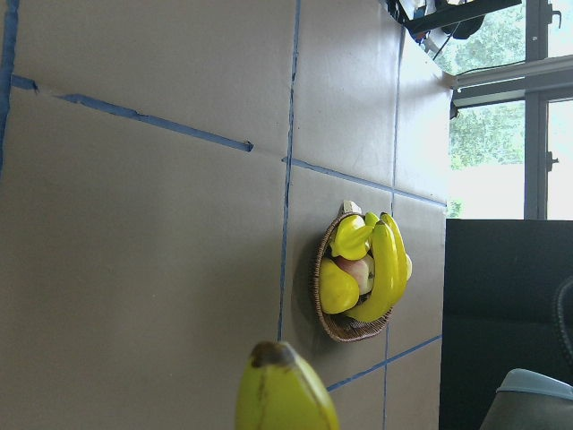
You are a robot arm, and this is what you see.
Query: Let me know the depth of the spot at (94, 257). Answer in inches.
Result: 16.2
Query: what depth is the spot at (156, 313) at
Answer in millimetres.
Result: 469
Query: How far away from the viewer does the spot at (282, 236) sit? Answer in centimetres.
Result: 64.8
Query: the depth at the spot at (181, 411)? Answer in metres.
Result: 0.498
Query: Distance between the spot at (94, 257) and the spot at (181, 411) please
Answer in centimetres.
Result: 22.0
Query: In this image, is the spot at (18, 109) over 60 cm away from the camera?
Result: no
